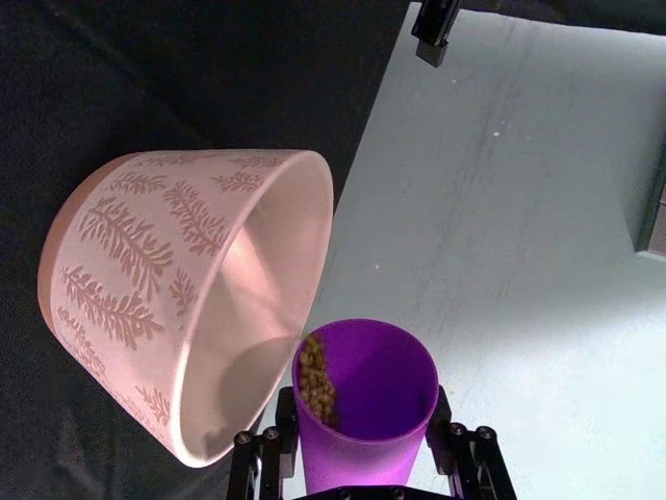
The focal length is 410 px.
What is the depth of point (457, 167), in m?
0.799
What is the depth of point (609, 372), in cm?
70.4
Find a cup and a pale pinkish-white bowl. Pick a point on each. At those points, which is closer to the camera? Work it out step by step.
Cup: at (382, 372), depth ≈ 16.7 cm
Pale pinkish-white bowl: at (181, 265), depth ≈ 11.6 cm
Comparison: 11.6 < 16.7
Answer: pale pinkish-white bowl
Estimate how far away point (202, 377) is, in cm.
19.7
